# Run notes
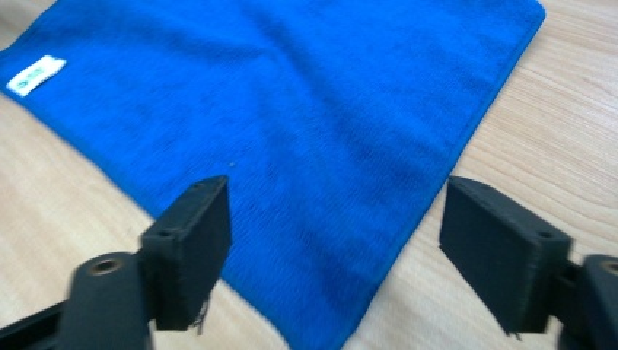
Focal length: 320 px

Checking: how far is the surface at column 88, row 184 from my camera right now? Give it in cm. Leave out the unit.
16.7

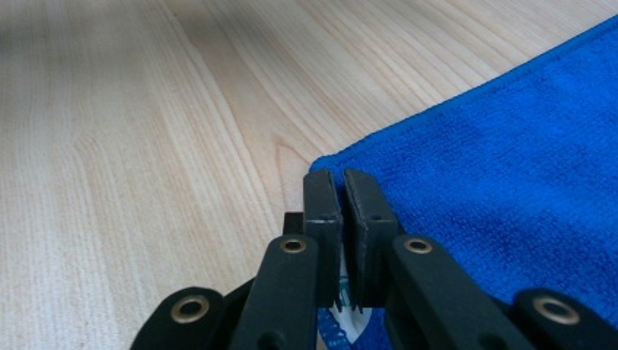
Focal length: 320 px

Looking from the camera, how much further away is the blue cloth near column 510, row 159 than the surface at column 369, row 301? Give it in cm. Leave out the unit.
2.7

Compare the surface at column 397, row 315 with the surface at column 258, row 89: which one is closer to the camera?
surface at column 397, row 315

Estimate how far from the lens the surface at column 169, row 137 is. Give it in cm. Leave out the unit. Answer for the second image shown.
13.8

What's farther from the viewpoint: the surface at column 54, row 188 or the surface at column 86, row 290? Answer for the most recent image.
surface at column 54, row 188

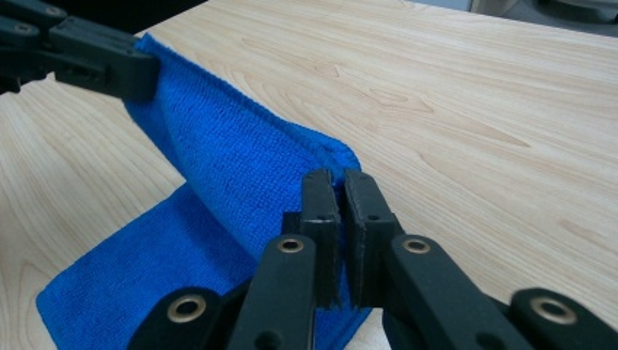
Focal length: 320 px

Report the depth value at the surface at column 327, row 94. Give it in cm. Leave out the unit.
29.2

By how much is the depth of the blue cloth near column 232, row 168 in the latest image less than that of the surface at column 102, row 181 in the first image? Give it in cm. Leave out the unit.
4.0

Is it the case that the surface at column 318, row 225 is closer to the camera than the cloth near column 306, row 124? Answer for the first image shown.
yes

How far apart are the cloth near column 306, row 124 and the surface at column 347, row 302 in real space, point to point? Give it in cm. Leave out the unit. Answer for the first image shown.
10.0

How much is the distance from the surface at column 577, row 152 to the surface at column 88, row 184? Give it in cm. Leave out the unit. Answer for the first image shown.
26.7

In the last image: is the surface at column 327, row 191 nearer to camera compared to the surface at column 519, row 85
yes

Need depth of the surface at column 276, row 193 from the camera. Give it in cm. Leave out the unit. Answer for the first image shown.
16.2

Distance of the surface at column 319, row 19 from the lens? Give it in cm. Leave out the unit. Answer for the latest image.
40.2

